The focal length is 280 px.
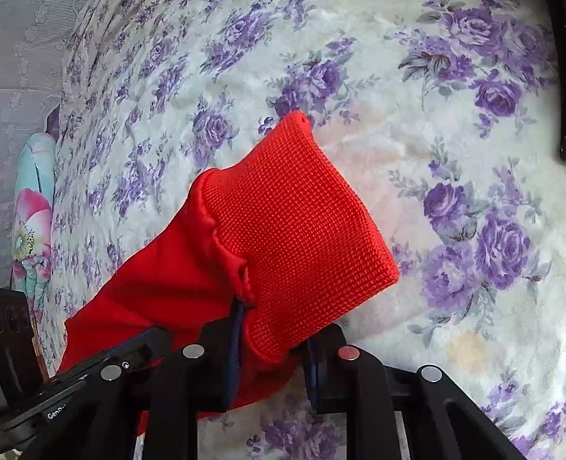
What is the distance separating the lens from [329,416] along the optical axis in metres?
0.093

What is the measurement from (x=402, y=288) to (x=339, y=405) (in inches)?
1.73

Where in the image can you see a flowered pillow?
[31,222]

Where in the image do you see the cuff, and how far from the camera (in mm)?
(298,222), 93 mm

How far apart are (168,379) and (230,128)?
0.442 feet

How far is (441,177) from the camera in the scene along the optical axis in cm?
8.1

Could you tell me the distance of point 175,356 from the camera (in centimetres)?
7.4

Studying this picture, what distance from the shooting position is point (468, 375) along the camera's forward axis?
0.066m

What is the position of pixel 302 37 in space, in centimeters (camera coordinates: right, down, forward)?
(1.2, -10.6, 12.5)

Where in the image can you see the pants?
[166,283]

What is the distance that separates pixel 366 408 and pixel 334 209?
0.199 ft

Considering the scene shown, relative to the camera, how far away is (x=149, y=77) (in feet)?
0.812

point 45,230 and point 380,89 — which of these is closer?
point 380,89

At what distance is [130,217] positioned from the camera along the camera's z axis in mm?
216

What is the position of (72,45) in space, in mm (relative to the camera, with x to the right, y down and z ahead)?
(-494, -441, 391)

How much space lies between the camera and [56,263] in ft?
1.404

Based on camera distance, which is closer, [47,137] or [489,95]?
[489,95]

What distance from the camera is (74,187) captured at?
0.402 m

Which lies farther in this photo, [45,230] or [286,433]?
[45,230]
